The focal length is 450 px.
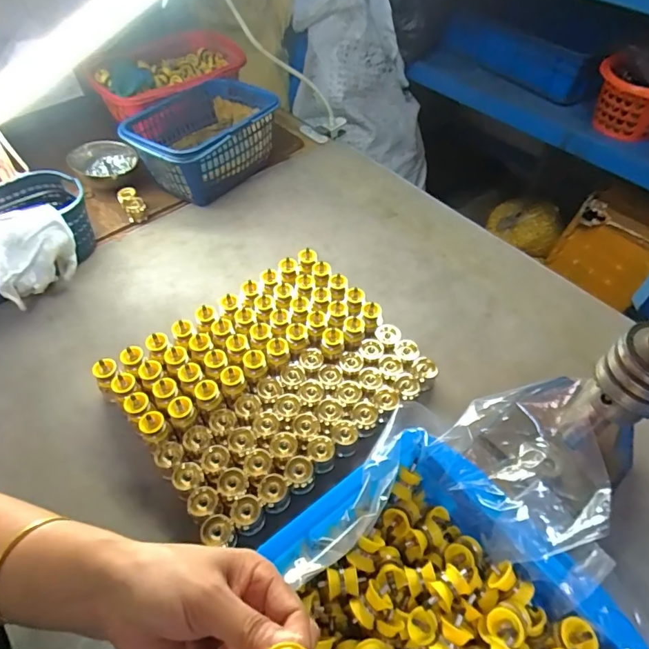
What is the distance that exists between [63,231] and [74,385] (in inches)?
8.40

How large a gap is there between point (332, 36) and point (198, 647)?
1.196 metres

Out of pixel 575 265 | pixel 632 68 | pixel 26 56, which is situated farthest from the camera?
pixel 575 265

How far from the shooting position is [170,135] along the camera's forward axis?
0.805m

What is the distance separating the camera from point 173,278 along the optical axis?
656mm

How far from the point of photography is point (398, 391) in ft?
1.730

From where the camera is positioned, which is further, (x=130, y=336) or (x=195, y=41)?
(x=195, y=41)

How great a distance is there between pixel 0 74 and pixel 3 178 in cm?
38.2

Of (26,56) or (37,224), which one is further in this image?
(26,56)

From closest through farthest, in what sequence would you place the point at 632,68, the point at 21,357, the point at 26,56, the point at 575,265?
the point at 21,357 < the point at 26,56 < the point at 632,68 < the point at 575,265

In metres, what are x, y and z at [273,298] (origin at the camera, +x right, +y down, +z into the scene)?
(-0.066, -0.034, 0.586)

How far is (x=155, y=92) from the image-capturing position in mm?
767

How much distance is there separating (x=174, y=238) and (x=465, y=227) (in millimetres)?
469

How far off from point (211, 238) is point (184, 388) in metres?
0.290

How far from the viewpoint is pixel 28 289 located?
59.6cm

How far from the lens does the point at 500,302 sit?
0.649 meters

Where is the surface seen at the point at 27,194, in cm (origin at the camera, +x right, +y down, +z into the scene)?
(-44.5, -19.5, 67.5)

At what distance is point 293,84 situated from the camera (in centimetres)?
120.6

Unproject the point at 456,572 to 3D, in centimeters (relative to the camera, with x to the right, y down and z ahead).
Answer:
(10.2, 19.3, 34.9)

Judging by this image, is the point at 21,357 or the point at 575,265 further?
the point at 575,265

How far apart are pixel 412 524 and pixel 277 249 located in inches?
17.97

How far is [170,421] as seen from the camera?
0.494 meters

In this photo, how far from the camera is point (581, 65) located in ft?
3.399
